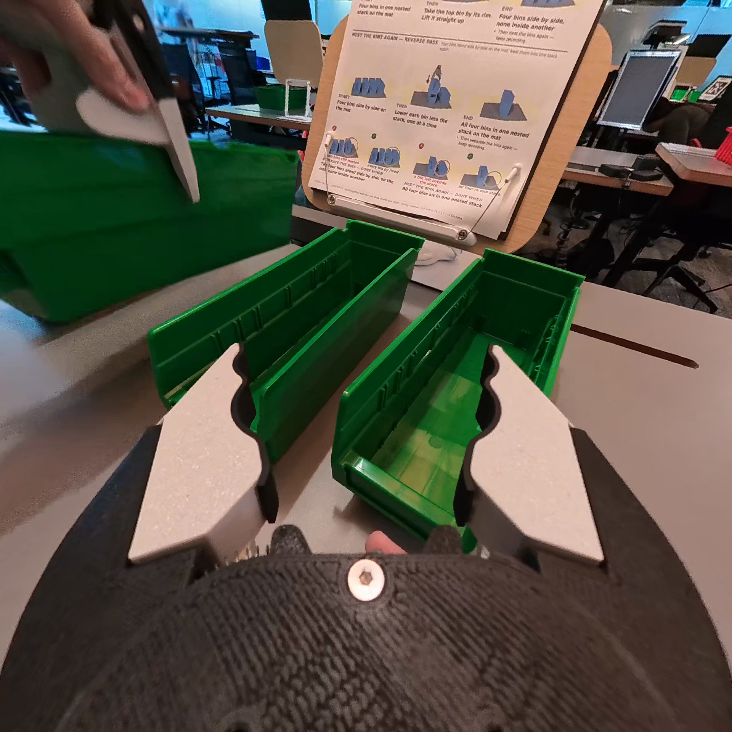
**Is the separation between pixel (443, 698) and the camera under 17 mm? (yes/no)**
No.

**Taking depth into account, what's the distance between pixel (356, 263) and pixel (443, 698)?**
Approx. 418 mm.

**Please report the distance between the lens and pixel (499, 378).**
Approx. 103 mm.

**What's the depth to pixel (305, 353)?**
Approx. 206 mm.

